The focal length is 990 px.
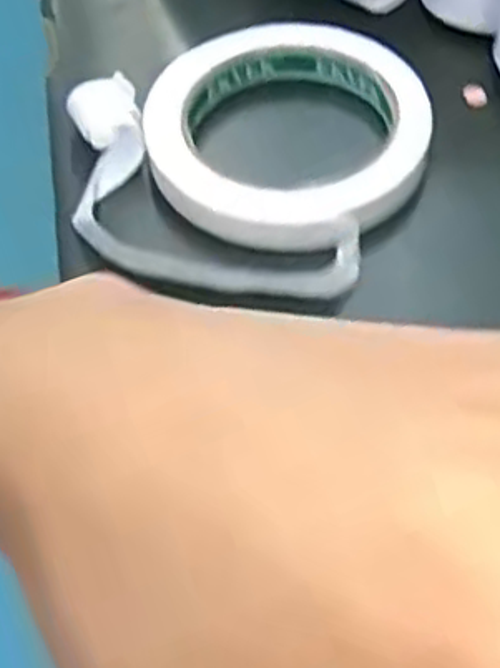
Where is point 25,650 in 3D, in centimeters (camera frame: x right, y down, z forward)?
(-10.1, 14.2, 45.7)

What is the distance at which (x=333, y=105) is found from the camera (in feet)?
1.29

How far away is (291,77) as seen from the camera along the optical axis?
1.292ft

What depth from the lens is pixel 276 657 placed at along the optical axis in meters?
0.12

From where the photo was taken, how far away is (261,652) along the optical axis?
12.0 cm

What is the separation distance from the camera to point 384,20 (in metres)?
0.42

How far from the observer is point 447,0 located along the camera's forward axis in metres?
0.41

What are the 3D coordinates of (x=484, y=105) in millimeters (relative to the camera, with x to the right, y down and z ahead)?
(92, -90, 385)

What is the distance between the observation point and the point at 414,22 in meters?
0.42

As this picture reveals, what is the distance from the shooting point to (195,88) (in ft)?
1.23

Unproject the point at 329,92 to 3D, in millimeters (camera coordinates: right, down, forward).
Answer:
(32, -96, 392)

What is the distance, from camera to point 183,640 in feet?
0.41
